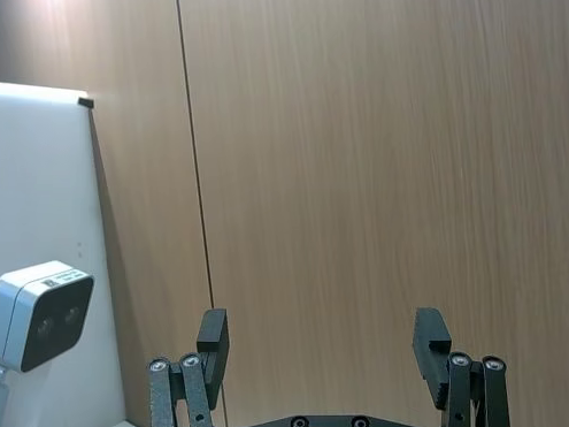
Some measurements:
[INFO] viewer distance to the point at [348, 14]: 18.3 in
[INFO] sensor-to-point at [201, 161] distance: 26.3 in
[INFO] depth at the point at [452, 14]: 15.4 in
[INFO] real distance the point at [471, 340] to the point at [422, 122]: 8.1 in
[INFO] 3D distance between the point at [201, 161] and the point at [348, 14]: 12.0 in
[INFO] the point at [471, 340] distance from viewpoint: 16.0 in
